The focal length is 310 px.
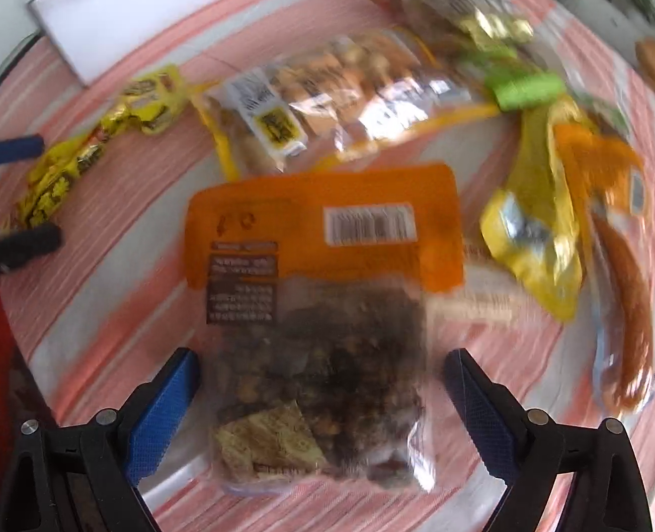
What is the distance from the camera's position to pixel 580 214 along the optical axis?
0.382 ft

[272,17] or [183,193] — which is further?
[272,17]

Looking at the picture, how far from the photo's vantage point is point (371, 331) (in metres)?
0.098

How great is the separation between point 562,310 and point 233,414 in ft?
0.452

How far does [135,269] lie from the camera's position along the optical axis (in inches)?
4.86

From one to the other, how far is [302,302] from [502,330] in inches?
3.40

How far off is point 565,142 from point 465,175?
6.9 centimetres

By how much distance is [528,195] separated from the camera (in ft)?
0.382

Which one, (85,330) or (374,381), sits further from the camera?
(85,330)

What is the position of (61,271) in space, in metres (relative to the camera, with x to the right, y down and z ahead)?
(-0.144, 0.003, 0.122)

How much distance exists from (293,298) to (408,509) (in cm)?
10.0

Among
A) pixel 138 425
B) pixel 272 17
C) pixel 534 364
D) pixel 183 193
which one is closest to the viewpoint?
pixel 138 425

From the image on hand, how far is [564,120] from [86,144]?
11.46 inches

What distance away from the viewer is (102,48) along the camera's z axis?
5.93 inches

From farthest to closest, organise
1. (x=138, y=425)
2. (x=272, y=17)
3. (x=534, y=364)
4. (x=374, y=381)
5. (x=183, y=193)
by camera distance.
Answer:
(x=272, y=17) → (x=183, y=193) → (x=534, y=364) → (x=374, y=381) → (x=138, y=425)

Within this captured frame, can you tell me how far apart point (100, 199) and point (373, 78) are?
0.508 feet

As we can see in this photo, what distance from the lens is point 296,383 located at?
9.2 cm

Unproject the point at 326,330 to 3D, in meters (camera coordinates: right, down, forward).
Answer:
(0.000, 0.021, 0.099)

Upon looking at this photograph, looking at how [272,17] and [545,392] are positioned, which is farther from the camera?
[272,17]

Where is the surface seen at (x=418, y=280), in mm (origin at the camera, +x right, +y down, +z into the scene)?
(32, 5, 105)

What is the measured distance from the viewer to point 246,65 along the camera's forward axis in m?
0.163

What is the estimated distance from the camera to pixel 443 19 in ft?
0.408

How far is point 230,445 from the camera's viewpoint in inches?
3.34
